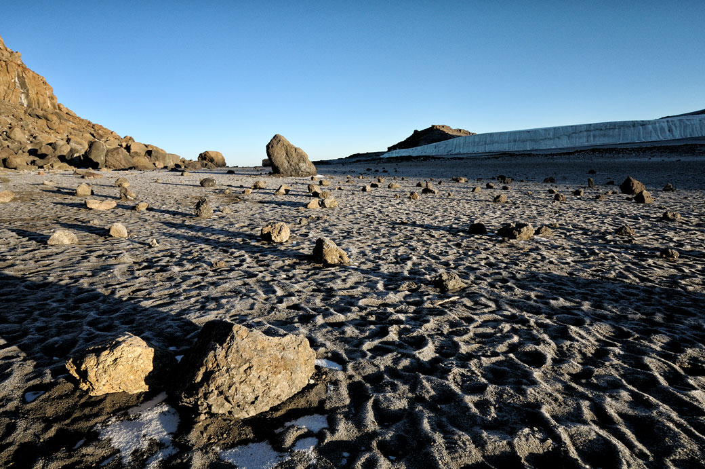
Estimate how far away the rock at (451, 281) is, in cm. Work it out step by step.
Edge pixels: (433, 284), (465, 284)
Actual span ~ 37.6 cm
Span in pixels = 465 - 433 = 32 px
Focal length ~ 360 px
Distance = focal length * actual span / span in pixels = 360 * 37.6 / 32 = 423.0 cm
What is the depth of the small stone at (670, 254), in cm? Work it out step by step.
Edge pixels: (659, 253), (679, 253)
Actual span ~ 28.5 cm
Span in pixels = 679 - 659 = 20 px
Distance = focal length * actual span / span in pixels = 360 * 28.5 / 20 = 513.0 cm
